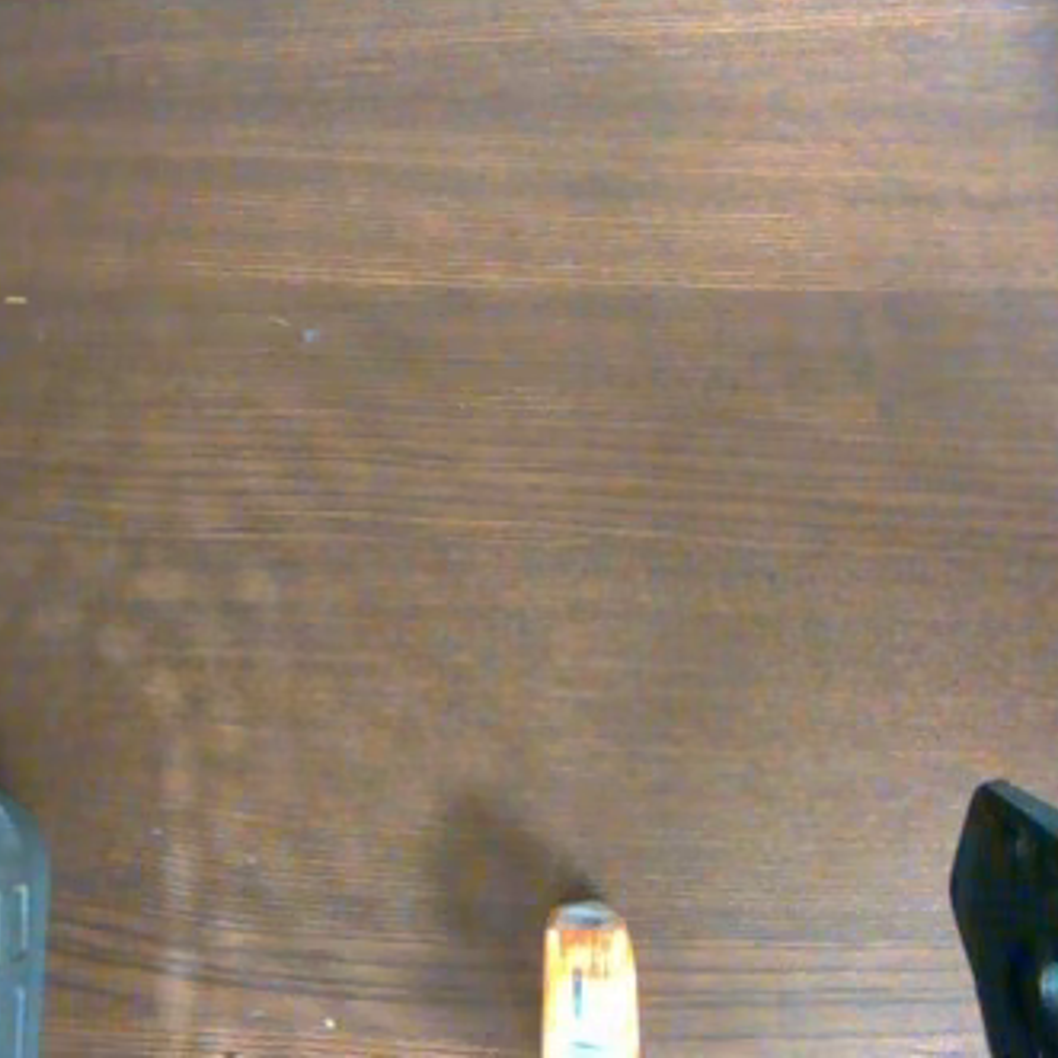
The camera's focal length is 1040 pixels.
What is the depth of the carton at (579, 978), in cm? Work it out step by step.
Physical size ≈ 2.8 cm
Edge pixels: (541, 978), (634, 978)
Size in the image = 634 - 541 = 93 px
Depth = focal length · physical size / size in the image = 1040 · 2.8 / 93 = 31.3 cm
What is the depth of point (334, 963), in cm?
36.3
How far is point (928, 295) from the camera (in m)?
0.404
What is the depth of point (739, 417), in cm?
39.9
